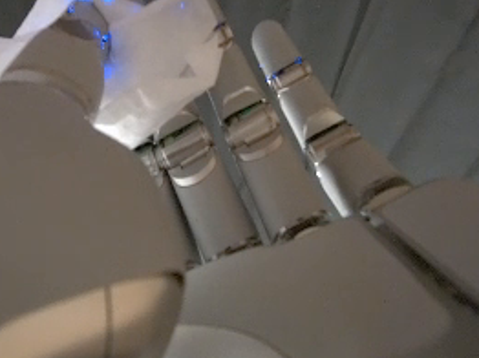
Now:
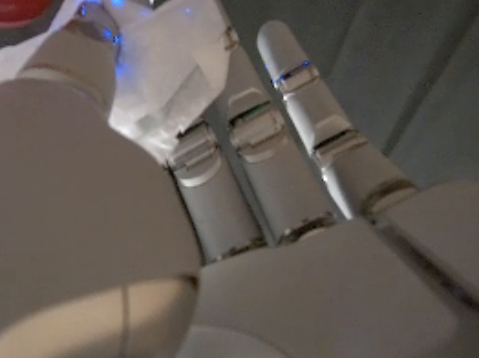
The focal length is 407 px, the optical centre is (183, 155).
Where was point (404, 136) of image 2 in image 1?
[371, 4]
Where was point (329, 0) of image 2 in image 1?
out of view
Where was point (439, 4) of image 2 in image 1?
out of view
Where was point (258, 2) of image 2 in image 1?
out of view
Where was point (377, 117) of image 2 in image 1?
out of view
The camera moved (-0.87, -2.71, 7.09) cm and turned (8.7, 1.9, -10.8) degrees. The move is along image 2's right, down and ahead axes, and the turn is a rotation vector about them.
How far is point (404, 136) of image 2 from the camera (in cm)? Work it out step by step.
Same point in image 1: (371, 4)
Lens distortion: small, but non-square pixels can throw off triangulation
Depth by eye ≈ 41.8 cm
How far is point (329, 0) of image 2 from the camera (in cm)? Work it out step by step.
Same point in image 1: out of view, so can't triangulate
Depth by eye ≈ 42.0 cm
